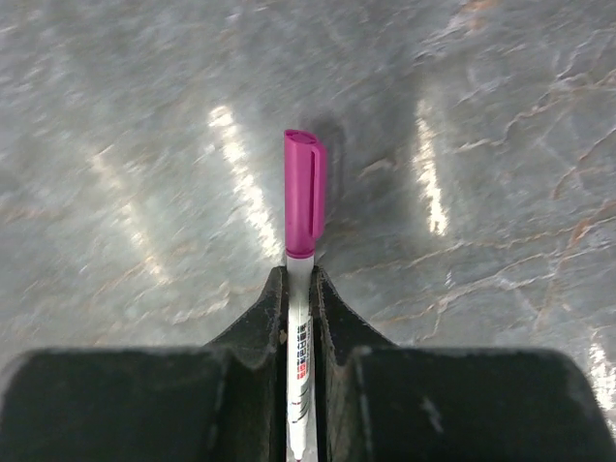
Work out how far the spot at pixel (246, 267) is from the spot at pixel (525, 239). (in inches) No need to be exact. 4 in.
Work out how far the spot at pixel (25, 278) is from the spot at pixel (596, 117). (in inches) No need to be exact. 10 in.
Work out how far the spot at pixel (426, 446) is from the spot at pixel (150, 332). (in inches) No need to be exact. 7 in.
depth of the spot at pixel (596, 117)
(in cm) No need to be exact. 12 cm.
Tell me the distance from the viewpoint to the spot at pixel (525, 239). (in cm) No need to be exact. 14 cm.
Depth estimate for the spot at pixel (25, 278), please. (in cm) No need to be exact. 18 cm.
